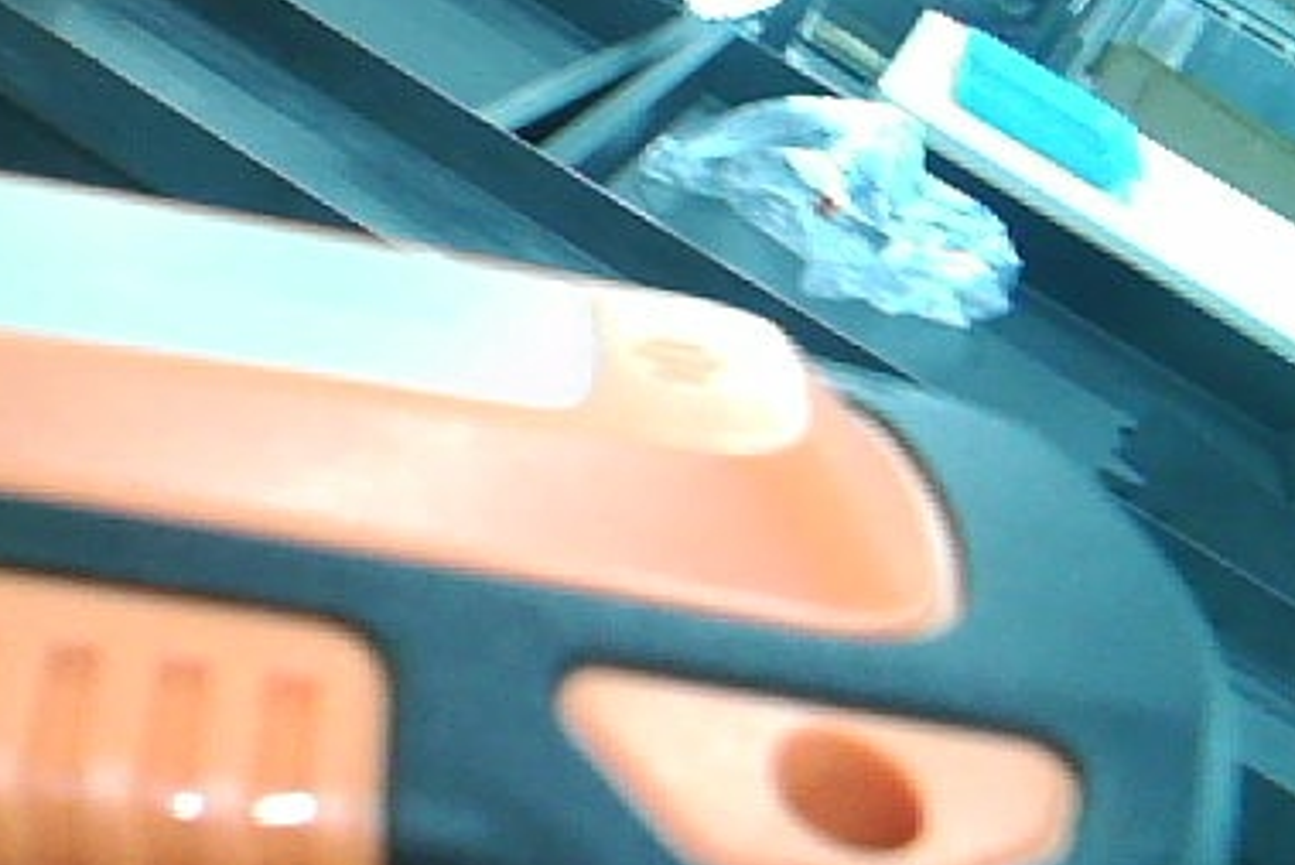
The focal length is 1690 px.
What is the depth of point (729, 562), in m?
0.071
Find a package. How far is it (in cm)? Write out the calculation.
Location: (825, 172)
Edges: (730, 112), (1000, 310)
Apparent span = √((1000 − 730)² + (310 − 112)²) = 335 px
Physical span ≈ 28.9 cm
Depth = focal length × physical span ÷ apparent span = 1690 × 28.9 ÷ 335 = 145.8 cm
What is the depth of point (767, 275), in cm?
128.1
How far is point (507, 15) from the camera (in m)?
1.588
